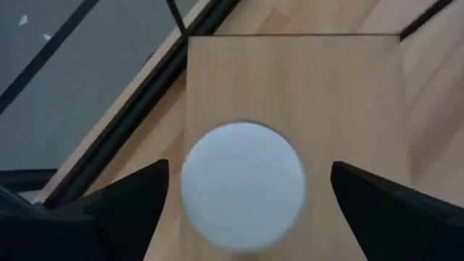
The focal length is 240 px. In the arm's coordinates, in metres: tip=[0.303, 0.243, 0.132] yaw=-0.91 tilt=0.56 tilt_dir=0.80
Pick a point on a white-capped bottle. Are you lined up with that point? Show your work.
White-capped bottle: pixel (243, 184)
Where the gripper would land: (255, 173)
Offset right in the image ≈ -0.005 m
Offset up in the image ≈ -0.005 m
Image right, in the arm's axes = (cos(yaw), sin(yaw)) = (cos(-0.91), sin(-0.91)) = (0.614, -0.790)
Image up, in the arm's axes = (-sin(yaw), cos(yaw)) = (0.790, 0.614)
Move = offset right × image right + offset up × image up = -0.005 × (0.614, -0.790) + (-0.005) × (0.790, 0.614) = (-0.007, 0.001) m
Target = tip + move = (0.303, 0.243) + (-0.007, 0.001) = (0.296, 0.244) m
Length of the move = √((-0.007)² + 0.001²) = 0.007 m
Lined up (within 0.02 m)? 0.007 < 0.02, so yes
